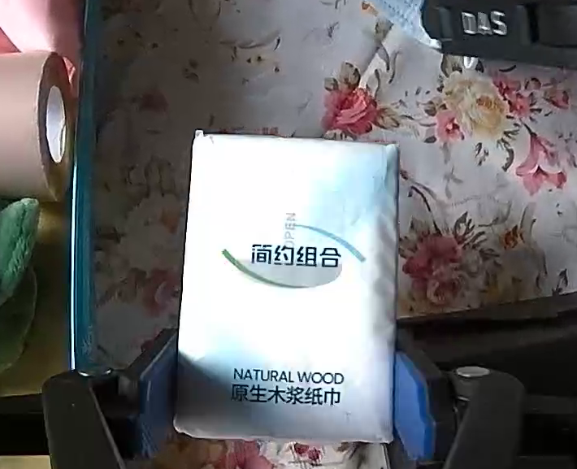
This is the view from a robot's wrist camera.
pixel 119,171-the tape roll at 19,124 closer to camera - The tape roll at 19,124.
camera-to-white tissue pack at 289,279 distance - 13.4 centimeters.
straight-line distance the tape roll at 19,124 to the white tissue pack at 289,279 - 9.1 centimeters.
depth of pixel 208,466 - 19.1 centimeters.
depth at pixel 504,328 - 21.7 centimeters.
pixel 563,144 depth from viewpoint - 24.2 centimeters.
estimated depth of pixel 484,423 - 8.4 centimeters.
